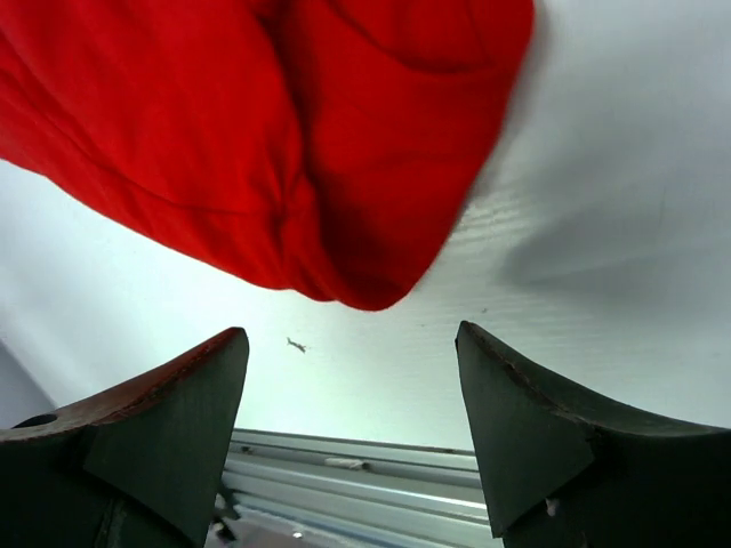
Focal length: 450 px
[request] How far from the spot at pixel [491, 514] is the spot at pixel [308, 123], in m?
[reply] roughly 0.127 meters
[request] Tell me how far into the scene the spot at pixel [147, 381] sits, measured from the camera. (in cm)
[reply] roughly 9.6 centimeters
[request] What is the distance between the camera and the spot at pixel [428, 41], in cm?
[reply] roughly 12.4 centimeters
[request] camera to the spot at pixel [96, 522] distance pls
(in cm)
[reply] roughly 6.8 centimeters
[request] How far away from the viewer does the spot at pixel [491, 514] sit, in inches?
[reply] roughly 4.4 inches
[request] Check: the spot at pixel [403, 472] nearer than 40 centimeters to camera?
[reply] yes
